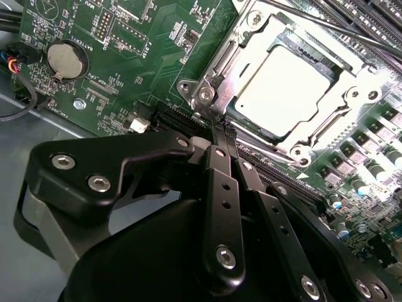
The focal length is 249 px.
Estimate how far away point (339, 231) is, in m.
0.190
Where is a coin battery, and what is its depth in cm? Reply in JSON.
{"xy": [66, 61], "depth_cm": 14.0}
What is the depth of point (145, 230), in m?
0.070
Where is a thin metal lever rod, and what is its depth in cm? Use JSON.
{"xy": [333, 26], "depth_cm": 12.5}
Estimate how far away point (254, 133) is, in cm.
15.8
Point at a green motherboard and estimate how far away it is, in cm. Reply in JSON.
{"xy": [126, 37], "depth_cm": 13.7}
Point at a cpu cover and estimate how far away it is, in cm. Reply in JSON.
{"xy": [351, 94], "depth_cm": 13.9}
